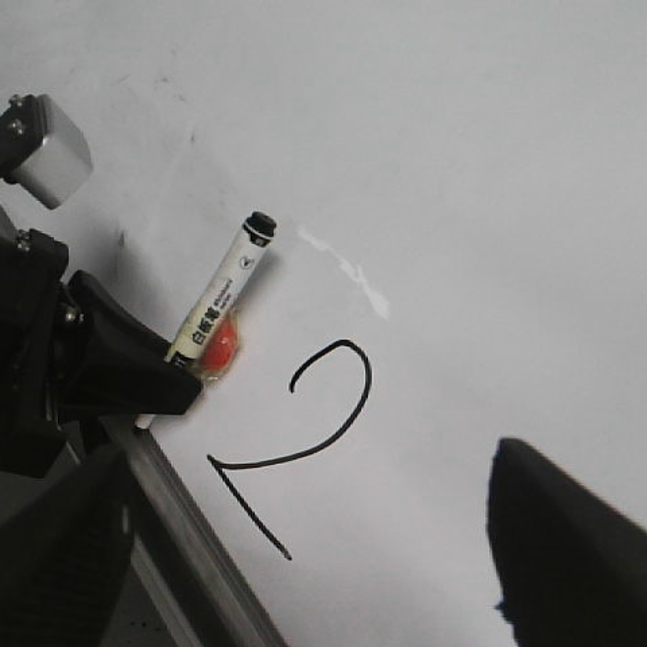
Would you say the marker seen at (243, 256) is less than 27 cm from the gripper's fingertips?
Yes

My fingers vs the whiteboard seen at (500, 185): how far apart, left to right?
7.8 cm right

From the fingertips, how far forward (along the gripper axis) is the whiteboard?
17.9 cm

In the gripper's own coordinates, how far up or down is the whiteboard from its approach axis?
2.2 cm up

